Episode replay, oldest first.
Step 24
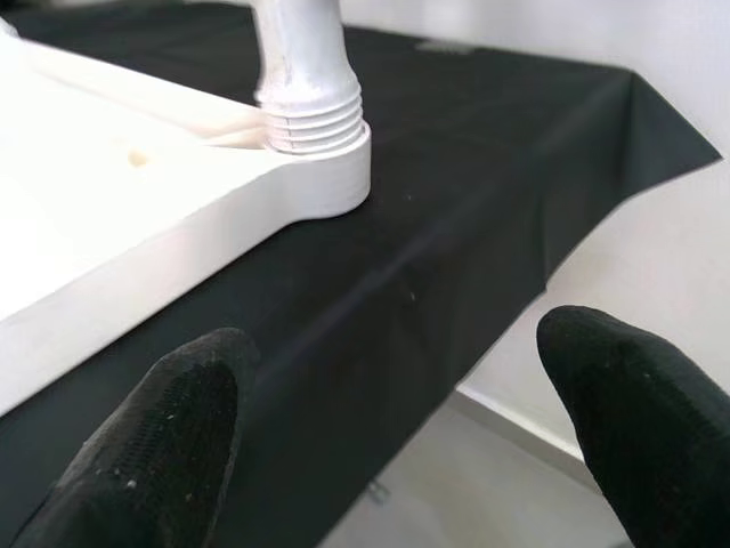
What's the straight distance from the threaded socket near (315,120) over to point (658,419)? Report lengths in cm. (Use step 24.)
18.4
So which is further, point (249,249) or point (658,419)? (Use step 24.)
point (249,249)
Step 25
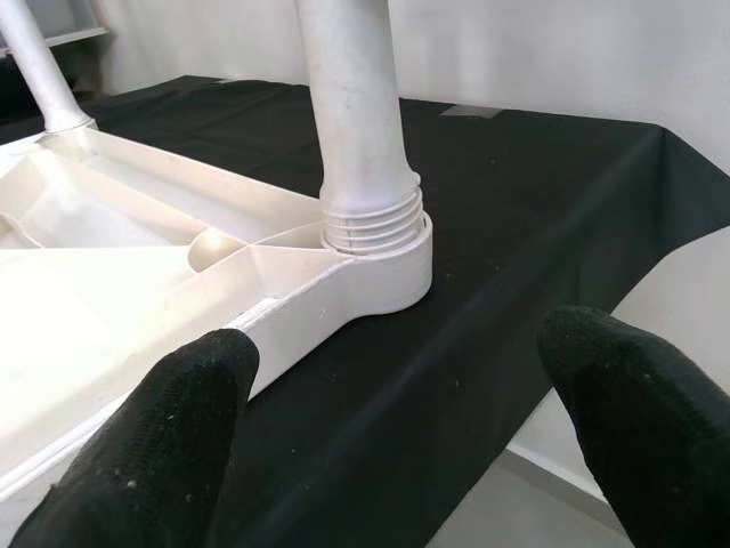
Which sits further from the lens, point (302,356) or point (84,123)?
point (84,123)
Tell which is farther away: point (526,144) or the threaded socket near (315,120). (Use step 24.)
point (526,144)
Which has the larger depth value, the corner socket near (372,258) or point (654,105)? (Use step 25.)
point (654,105)
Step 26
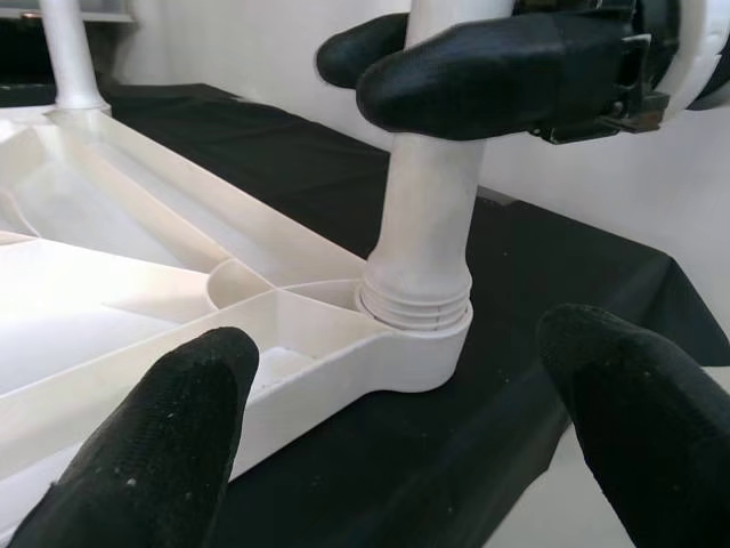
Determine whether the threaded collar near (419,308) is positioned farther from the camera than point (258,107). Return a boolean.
false
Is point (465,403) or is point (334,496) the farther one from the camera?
point (465,403)
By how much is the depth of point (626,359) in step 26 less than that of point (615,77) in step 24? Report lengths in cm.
31.8
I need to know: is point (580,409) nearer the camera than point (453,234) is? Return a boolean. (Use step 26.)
true
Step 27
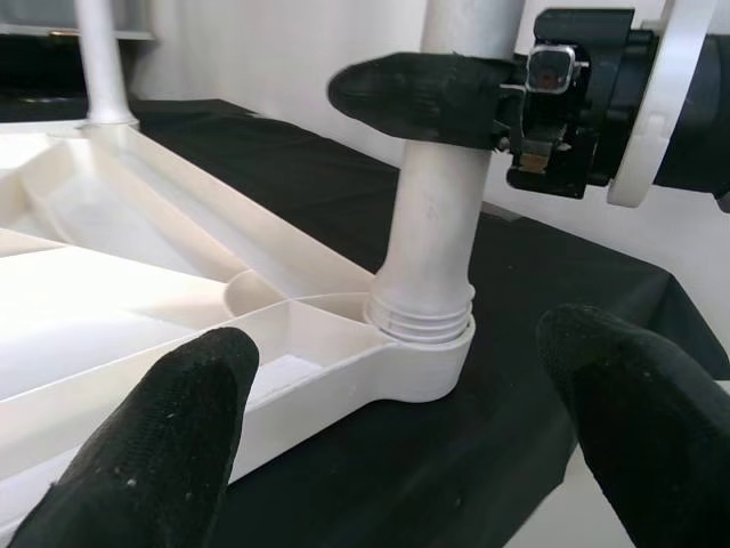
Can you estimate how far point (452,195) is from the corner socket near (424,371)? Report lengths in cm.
8.7
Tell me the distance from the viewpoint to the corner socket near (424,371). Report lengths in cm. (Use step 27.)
22.7
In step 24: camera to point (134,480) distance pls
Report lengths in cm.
5.8
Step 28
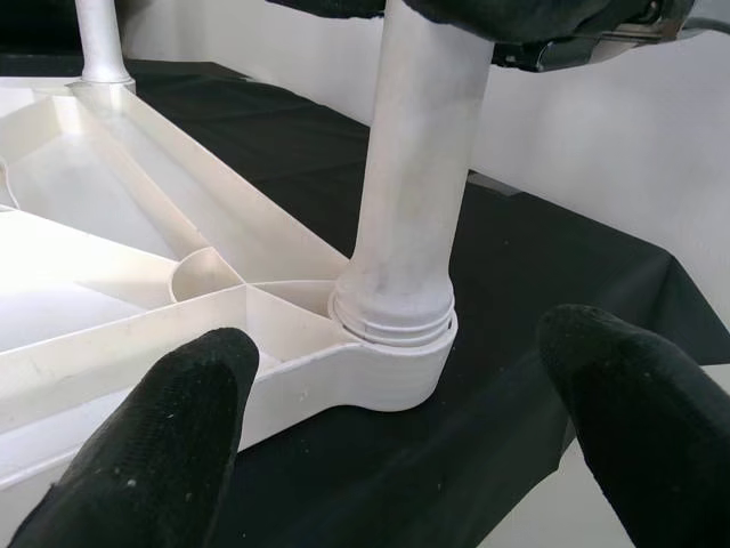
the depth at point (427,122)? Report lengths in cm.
17.2
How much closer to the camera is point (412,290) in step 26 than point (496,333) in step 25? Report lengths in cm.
4.9
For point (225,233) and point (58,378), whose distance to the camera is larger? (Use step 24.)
point (225,233)
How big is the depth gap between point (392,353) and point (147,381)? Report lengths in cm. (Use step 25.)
15.3
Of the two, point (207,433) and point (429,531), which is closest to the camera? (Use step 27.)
point (207,433)
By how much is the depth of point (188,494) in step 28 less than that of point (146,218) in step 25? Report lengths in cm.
29.3
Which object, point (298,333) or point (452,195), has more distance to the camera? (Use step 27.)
point (298,333)
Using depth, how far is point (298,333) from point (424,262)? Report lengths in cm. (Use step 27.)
7.5
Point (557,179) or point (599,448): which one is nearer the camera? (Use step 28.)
point (599,448)
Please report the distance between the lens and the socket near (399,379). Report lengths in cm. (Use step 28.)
21.4
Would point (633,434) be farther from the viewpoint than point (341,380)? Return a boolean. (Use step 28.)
false
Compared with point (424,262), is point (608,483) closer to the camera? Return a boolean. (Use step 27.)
true
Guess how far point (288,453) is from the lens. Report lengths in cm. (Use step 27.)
20.6
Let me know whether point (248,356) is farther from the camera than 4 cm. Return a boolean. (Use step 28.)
true
